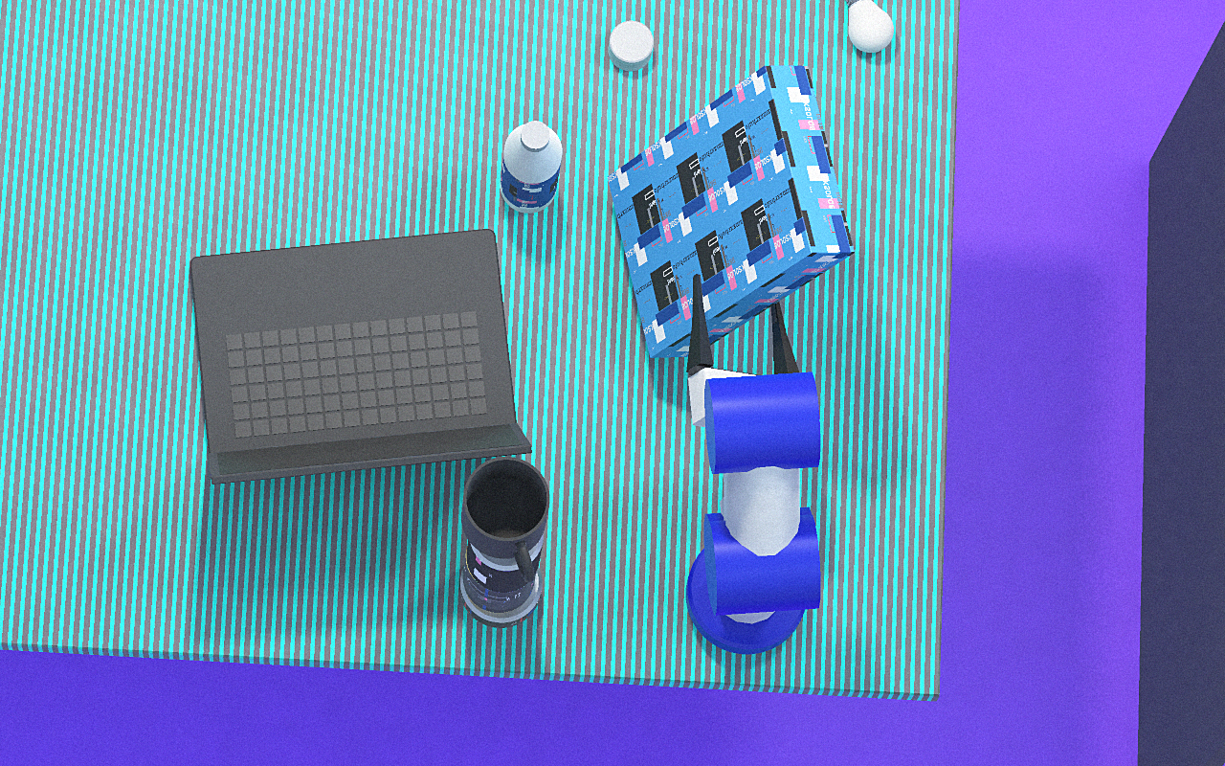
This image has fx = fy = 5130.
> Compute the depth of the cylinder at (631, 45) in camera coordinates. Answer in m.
5.45 m
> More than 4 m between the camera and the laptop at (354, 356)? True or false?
True
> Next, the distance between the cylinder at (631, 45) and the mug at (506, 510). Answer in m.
0.62 m
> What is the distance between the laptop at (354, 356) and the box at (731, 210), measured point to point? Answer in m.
0.45 m
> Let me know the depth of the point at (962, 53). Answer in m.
6.27 m
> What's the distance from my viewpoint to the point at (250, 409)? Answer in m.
5.35 m
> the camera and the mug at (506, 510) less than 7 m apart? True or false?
True
